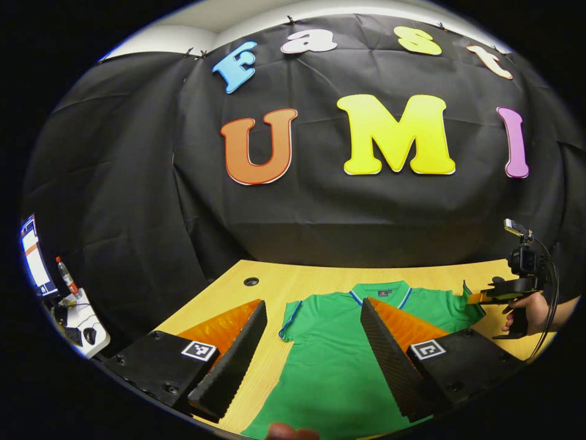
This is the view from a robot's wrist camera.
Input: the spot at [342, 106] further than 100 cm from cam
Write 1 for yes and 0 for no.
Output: 0
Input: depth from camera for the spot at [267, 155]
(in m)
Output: 0.609
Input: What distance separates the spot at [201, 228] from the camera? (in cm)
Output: 75.4
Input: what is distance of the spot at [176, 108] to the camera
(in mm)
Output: 624
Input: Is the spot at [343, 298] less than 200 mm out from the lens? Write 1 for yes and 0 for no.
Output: 0
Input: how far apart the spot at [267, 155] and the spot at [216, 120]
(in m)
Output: 0.308
